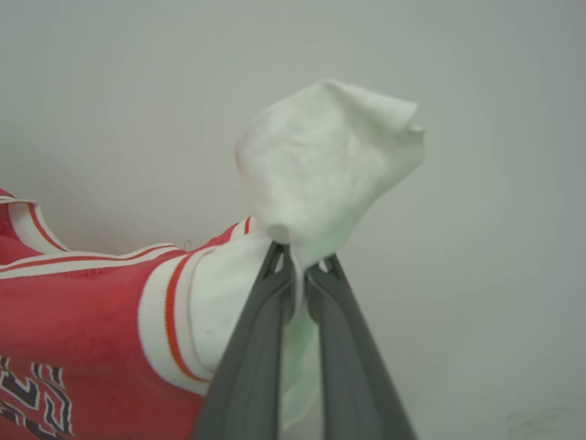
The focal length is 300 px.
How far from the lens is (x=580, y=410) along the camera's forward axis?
1.176 ft

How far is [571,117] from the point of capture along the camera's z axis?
0.274 m

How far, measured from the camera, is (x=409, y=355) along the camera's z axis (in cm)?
35.7

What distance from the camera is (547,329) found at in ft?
1.084

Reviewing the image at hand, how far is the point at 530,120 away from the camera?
0.913 ft

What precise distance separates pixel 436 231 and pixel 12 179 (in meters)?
0.482

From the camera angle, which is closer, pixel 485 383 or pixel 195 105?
pixel 195 105

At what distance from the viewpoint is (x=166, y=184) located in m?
0.323

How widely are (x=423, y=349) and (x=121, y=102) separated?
43.7cm

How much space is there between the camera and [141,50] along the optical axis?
289 mm

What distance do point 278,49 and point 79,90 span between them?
212 mm

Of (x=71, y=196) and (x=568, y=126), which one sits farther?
(x=71, y=196)

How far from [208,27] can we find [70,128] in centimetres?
18.4

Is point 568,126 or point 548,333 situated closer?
point 568,126

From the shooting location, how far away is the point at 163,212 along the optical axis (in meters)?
0.332

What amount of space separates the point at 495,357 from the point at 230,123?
40.7 centimetres

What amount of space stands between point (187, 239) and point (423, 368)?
1.057 ft

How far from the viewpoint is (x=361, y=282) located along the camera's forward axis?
335 millimetres

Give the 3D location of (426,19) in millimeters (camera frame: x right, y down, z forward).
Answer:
(123, -186, 265)

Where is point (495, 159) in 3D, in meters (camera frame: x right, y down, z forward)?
(0.202, -0.060, 0.288)

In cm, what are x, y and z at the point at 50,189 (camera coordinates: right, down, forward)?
(-27.7, -3.5, 33.6)
